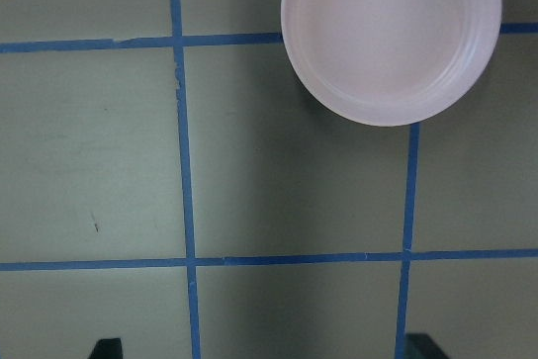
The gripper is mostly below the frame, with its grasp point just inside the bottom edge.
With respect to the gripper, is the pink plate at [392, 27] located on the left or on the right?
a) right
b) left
a
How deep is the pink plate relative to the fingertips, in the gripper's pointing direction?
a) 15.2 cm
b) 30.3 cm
b
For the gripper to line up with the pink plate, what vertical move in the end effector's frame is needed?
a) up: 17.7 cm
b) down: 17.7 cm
a
